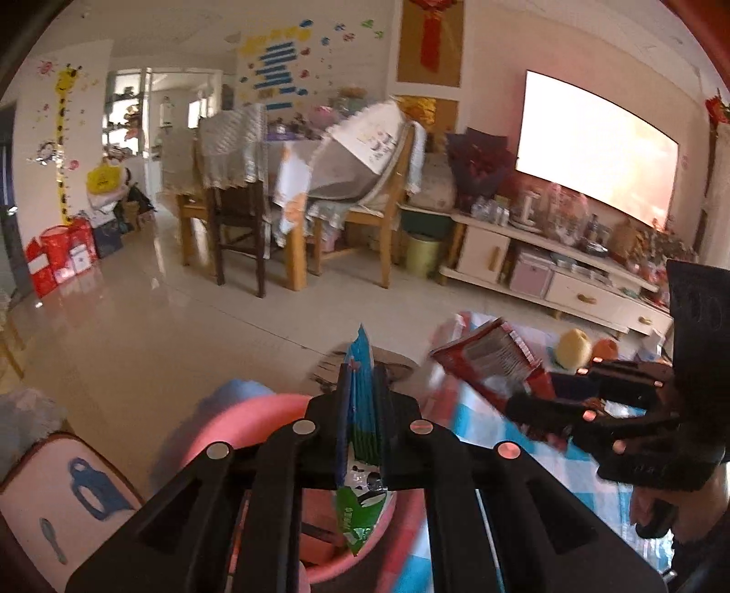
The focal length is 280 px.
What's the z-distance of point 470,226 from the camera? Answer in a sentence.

Measured from the camera, point 470,226 is 138.5 centimeters away.

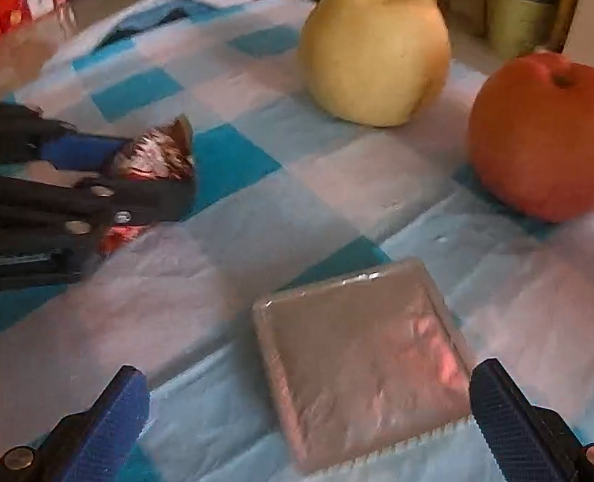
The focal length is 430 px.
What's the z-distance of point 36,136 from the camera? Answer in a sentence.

Measured from the camera, point 36,136 is 16.1 centimeters away.

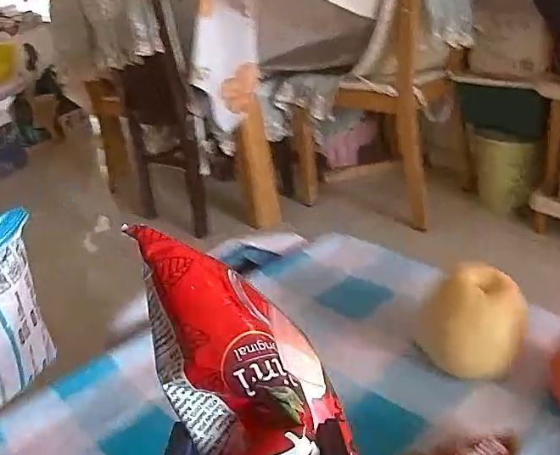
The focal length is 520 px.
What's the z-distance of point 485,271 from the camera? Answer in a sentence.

Measured from the camera, point 485,271 is 33.7 centimeters away.

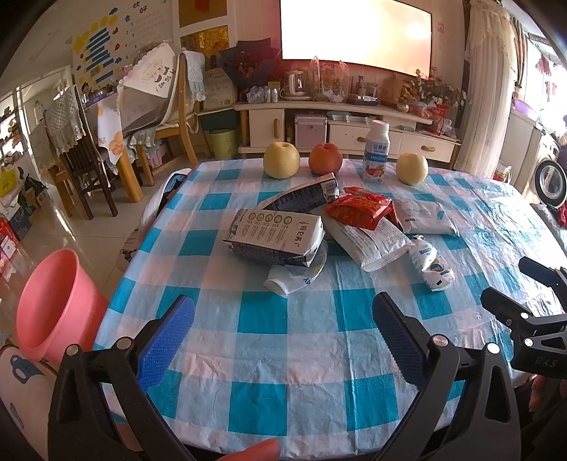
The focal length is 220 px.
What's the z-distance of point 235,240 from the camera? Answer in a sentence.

Measured from the camera, point 235,240 is 27.8 centimeters away.

